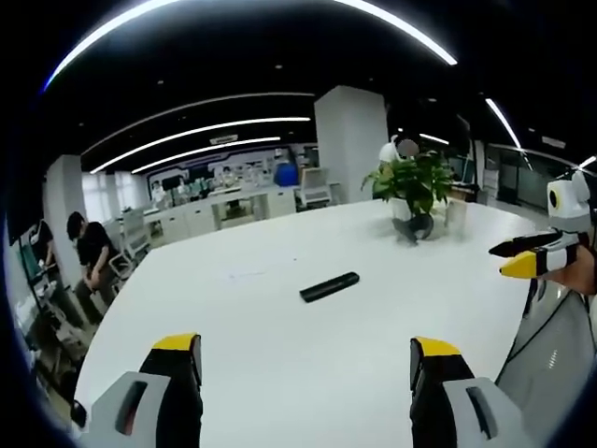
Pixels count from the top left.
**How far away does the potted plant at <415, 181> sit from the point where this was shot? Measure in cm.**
62.3 cm

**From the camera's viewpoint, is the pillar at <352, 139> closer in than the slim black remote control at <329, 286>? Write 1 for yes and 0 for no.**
0

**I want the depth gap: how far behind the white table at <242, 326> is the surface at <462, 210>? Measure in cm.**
22.8 cm

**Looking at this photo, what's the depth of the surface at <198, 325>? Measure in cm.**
34.5 cm

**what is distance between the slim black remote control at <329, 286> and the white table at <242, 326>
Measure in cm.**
21.3 cm

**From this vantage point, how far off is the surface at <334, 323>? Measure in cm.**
33.2 cm

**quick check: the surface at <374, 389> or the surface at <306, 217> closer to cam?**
the surface at <374, 389>

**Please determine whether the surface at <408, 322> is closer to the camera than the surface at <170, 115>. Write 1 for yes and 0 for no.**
1

